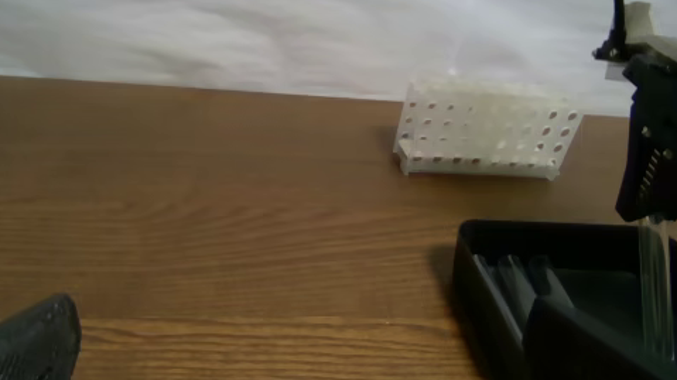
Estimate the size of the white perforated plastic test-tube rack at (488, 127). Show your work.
Actual size: about 18.7 cm
Edge pixels: (400, 123), (576, 130)
Apparent size = sqrt((576 - 400)^2 + (130 - 123)^2) = 176 px
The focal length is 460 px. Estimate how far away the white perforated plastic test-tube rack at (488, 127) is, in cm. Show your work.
Distance = focal length * actual size / apparent size = 460 * 18.7 / 176 = 48.9 cm
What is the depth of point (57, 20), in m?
0.571
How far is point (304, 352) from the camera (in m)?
0.285
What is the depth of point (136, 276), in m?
0.324
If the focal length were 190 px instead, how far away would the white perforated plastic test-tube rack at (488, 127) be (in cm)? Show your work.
Distance = focal length * actual size / apparent size = 190 * 18.7 / 176 = 20.2 cm
